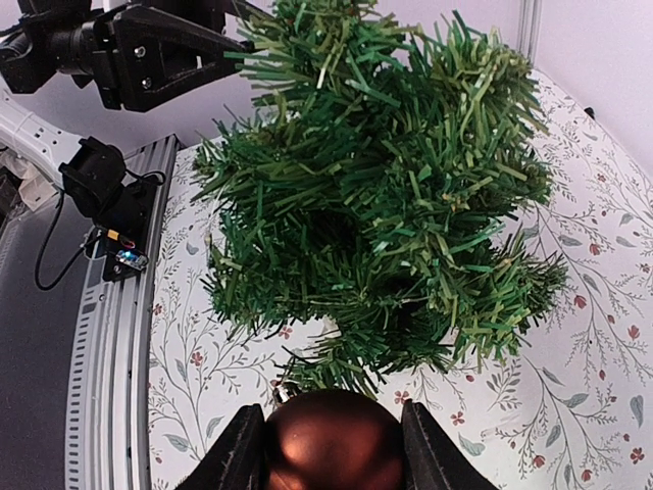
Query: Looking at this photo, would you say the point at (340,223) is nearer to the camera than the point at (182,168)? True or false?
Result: true
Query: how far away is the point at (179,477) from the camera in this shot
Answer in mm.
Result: 271 mm
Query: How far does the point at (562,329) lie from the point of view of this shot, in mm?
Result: 282 mm
